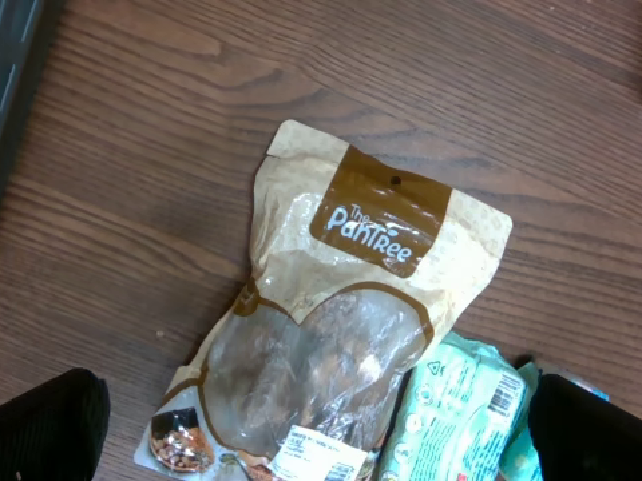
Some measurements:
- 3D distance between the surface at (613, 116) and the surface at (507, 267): 125 mm
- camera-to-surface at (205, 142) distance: 268 mm
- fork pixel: not in frame
